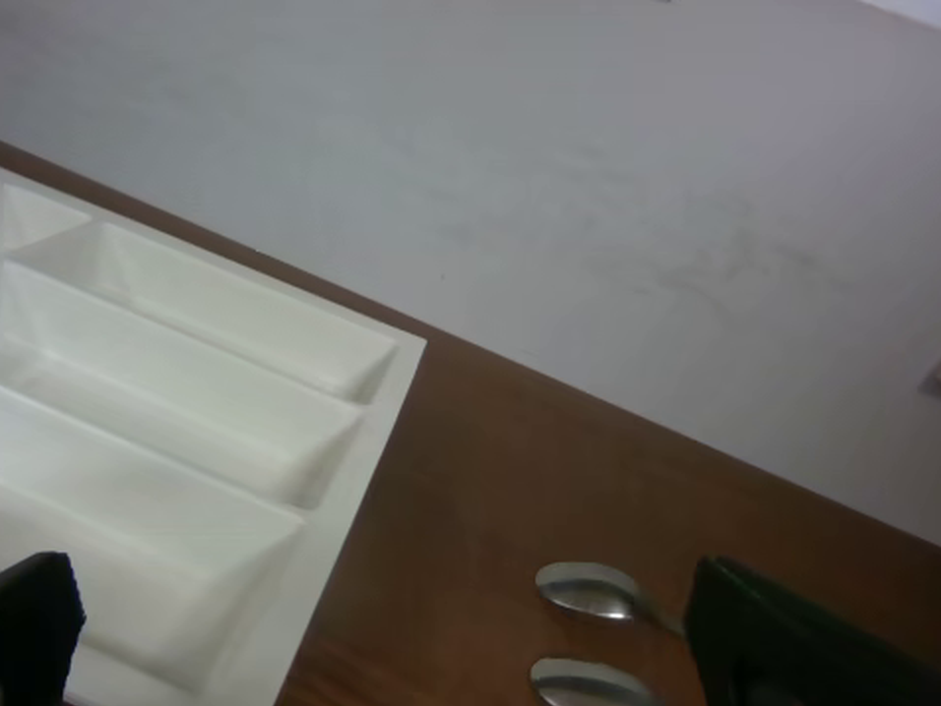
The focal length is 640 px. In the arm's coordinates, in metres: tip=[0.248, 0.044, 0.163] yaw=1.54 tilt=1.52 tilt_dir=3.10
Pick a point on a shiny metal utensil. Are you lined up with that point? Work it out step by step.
Shiny metal utensil: pixel (589, 588)
Where the gripper would land if lowered straight down: below the picture
Error right in the picture ≈ 0.187 m
Error up in the picture ≈ 0.199 m
Picture right, in the arm's axes = (cos(yaw), sin(yaw)) = (cos(1.54), sin(1.54)) = (0.031, 1.000)
Picture up, in the arm's axes = (-sin(yaw), cos(yaw)) = (-1.000, 0.031)
Move = error right × picture right + error up × picture up = 0.187 × (0.031, 1.000) + 0.199 × (-1.000, 0.031) = (-0.193, 0.193) m
Goal = tip + move = (0.248, 0.044) + (-0.193, 0.193) = (0.055, 0.237) m
Length of the move = √((-0.193)² + 0.193²) = 0.273 m
Lined up (within 0.02 m)? 0.273 ≥ 0.02, so no
